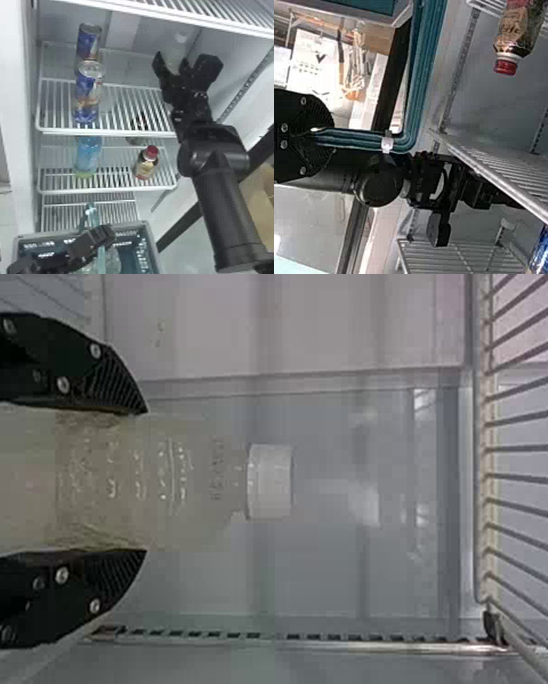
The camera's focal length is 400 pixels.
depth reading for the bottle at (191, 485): 15.2 cm
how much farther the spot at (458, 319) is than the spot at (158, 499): 12.6 cm
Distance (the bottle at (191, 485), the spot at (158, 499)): 1.3 cm
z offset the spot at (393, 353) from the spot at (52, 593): 15.7 cm
